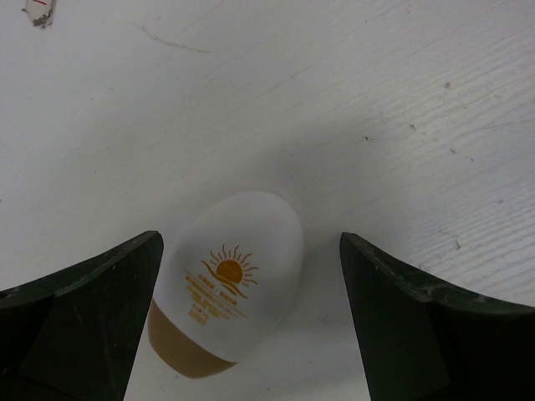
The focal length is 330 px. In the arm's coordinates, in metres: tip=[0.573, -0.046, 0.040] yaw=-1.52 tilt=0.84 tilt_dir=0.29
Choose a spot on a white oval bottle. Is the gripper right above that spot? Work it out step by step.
White oval bottle: pixel (238, 251)
Spot straight below the gripper: (249, 240)
Gap right in the picture ≈ -0.003 m
Gap up in the picture ≈ -0.004 m
Picture right, in the arm's axes = (cos(yaw), sin(yaw)) = (cos(-1.52), sin(-1.52)) = (0.051, -0.999)
Picture up, in the arm's axes = (-sin(yaw), cos(yaw)) = (0.999, 0.051)
Move = gap right × picture right + gap up × picture up = -0.003 × (0.051, -0.999) + (-0.004) × (0.999, 0.051) = (-0.004, 0.003) m
New position = tip + move = (0.573, -0.046) + (-0.004, 0.003) = (0.569, -0.043) m
Length of the move = √((-0.004)² + 0.003²) = 0.005 m
Lined up (within 0.02 m)? 0.005 < 0.02, so yes
